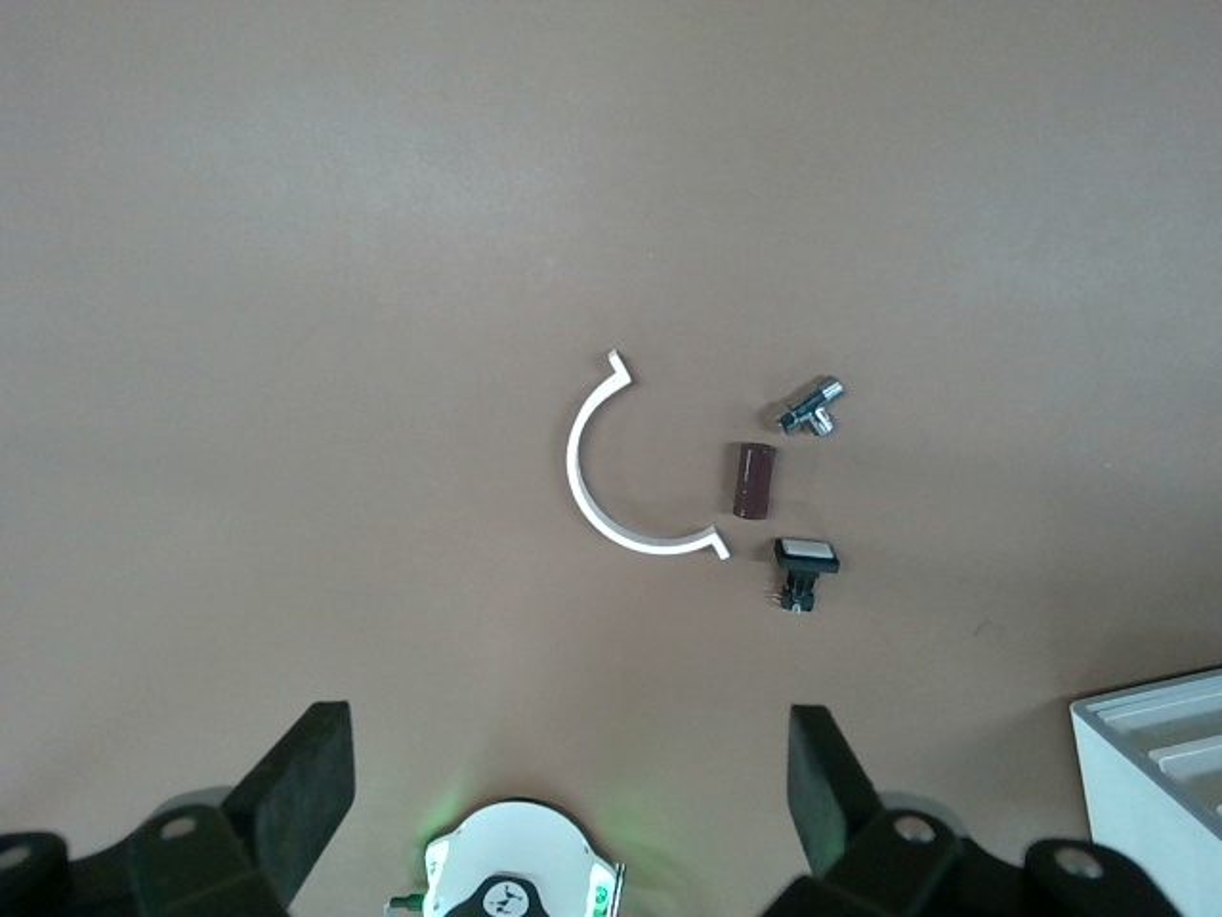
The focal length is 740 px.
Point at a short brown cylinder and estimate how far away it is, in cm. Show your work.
Pixel: (757, 457)
Edges: (749, 519), (758, 443)
Span in the image = √((758 − 749)² + (519 − 443)²) = 77 px
True span ≈ 6.4 cm
Depth = focal length × true span / span in the image = 740 × 6.4 / 77 = 61.5 cm
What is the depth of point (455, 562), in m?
0.67
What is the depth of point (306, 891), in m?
0.76
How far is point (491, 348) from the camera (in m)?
0.62
